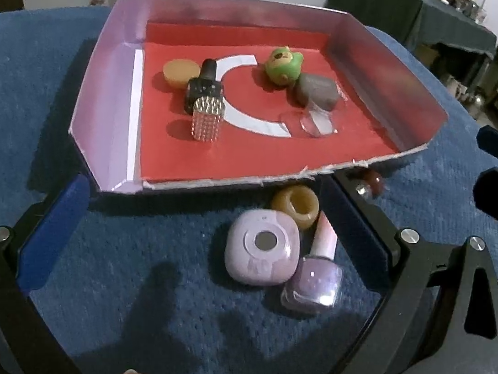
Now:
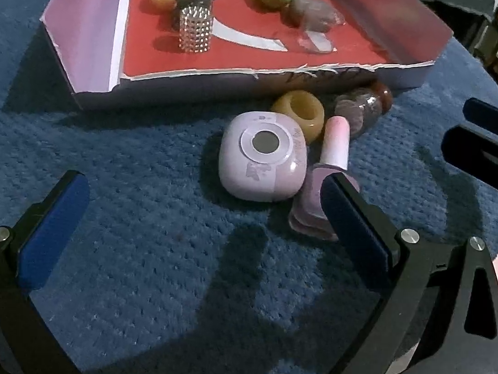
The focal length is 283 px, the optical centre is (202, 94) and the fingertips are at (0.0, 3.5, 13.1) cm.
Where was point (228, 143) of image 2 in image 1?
[233, 241]
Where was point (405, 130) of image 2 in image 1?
[394, 210]
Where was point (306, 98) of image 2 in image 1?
[304, 192]
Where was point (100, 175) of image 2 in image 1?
[123, 260]
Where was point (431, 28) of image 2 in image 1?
[430, 103]
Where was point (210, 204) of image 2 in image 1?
[216, 286]
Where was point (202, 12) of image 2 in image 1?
[214, 105]
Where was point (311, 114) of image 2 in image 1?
[307, 208]
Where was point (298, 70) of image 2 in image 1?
[299, 175]
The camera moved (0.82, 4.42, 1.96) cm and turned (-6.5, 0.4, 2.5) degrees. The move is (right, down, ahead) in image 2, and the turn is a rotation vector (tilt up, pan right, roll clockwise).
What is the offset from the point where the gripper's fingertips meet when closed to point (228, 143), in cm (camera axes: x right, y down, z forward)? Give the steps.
Match in image 1: (233, 241)
Lens distortion: too large to triangulate
Estimated depth ≈ 14.3 cm
Right of the camera = (x - centre x) * depth / focal length = (228 - 202) * 14.3 / 283 = 1.3 cm
Down from the camera = (y - centre y) * depth / focal length = (143 - 94) * 14.3 / 283 = 2.5 cm
From the fingertips = (right, down, depth) - fingertips = (1.3, 2.5, 14.3) - (0.0, 3.5, 13.1) = (1.3, -1.0, 1.2) cm
Between the fingers? maybe
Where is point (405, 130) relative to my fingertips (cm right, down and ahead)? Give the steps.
Match in image 1: (394, 210)
Lens distortion: too large to triangulate
Estimated depth ≈ 18.4 cm
Right of the camera ≈ 16.4 cm
Down from the camera ≈ 2.9 cm
From the fingertips = (right, down, depth) - fingertips = (16.4, 2.9, 18.4) - (0.0, 3.5, 13.1) = (16.4, -0.6, 5.3) cm
Between the fingers? no
